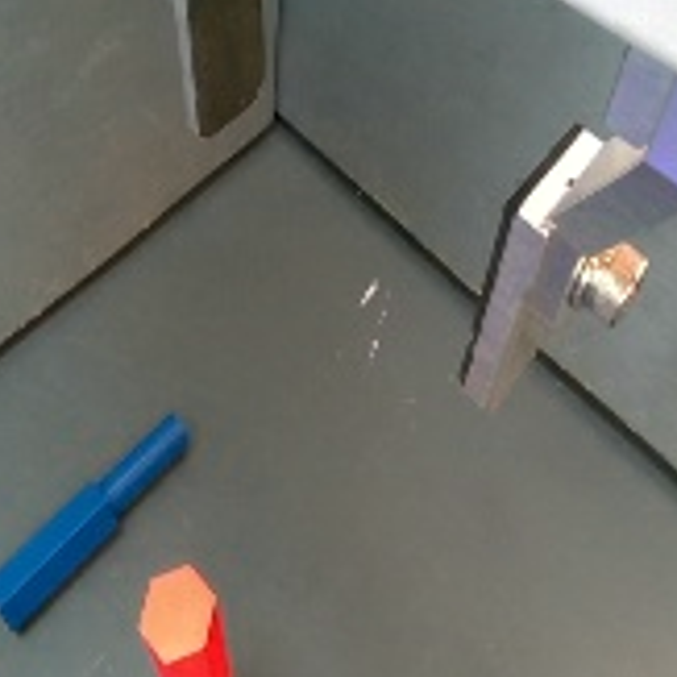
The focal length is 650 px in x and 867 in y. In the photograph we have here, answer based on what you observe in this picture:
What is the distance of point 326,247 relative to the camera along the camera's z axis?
0.39 m

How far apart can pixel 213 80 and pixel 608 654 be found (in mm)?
247

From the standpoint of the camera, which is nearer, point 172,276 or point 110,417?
point 110,417

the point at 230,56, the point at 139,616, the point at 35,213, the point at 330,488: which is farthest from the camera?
the point at 35,213

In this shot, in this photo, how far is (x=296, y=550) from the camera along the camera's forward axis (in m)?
0.30

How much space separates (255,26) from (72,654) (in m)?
0.22

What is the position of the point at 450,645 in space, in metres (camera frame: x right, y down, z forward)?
(0.049, 0.101, 0.286)

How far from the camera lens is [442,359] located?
358mm

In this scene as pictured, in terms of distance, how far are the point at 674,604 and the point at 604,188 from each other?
0.25m

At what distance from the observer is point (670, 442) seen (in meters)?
0.33

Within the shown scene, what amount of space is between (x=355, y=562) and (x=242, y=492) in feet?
0.20

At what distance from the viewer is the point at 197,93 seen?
0.16 meters

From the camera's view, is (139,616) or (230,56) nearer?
(230,56)

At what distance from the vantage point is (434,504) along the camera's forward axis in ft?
1.04

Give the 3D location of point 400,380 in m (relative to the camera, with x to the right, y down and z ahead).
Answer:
(0.033, 0.017, 0.350)

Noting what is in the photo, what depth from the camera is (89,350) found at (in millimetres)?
349

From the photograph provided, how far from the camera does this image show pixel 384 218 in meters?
0.41

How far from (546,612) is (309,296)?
17.5 centimetres

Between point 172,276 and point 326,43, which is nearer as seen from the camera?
point 172,276

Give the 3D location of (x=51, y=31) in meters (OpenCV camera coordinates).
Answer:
(-0.158, -0.127, 0.349)

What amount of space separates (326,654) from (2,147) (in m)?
0.26

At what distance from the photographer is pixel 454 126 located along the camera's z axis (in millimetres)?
380

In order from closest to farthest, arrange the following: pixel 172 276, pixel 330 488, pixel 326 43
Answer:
pixel 330 488
pixel 172 276
pixel 326 43
